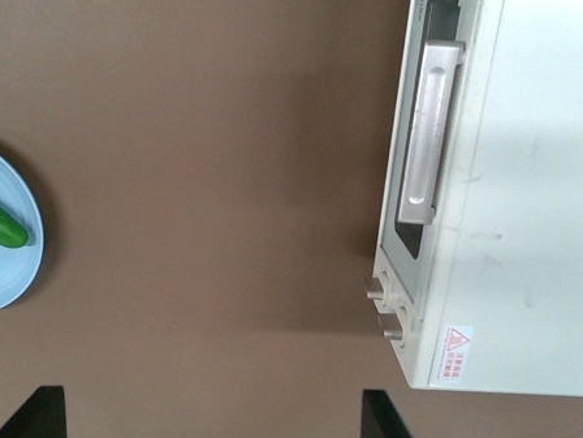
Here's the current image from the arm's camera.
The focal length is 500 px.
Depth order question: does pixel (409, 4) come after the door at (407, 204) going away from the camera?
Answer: Yes.
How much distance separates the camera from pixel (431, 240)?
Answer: ~39 cm.
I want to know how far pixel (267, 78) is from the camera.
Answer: ~53 cm.
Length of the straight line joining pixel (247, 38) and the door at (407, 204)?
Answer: ~25 cm.
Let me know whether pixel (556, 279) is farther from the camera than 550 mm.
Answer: No.
